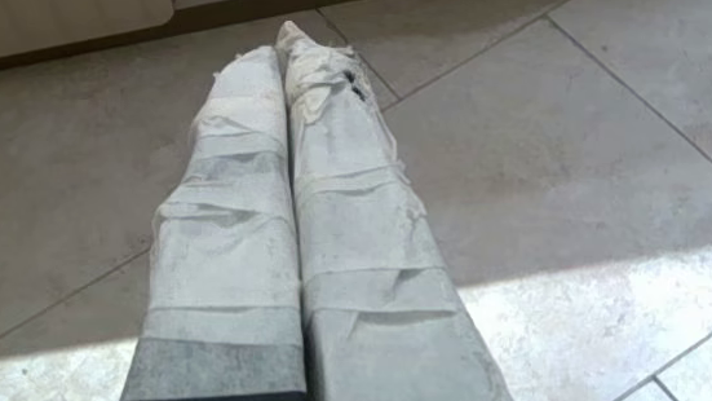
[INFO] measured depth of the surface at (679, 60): 87.6 centimetres
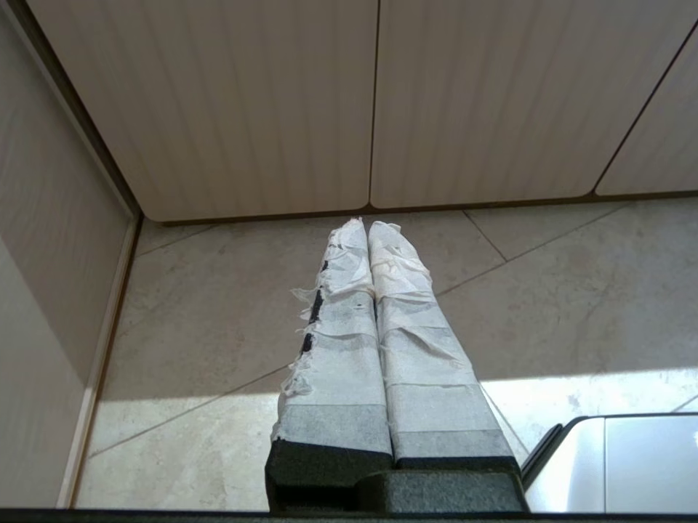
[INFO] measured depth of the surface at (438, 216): 94.9 centimetres
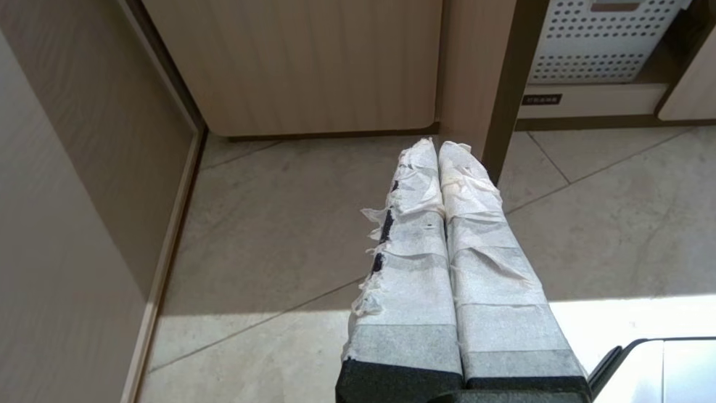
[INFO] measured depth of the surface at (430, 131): 92.5 centimetres
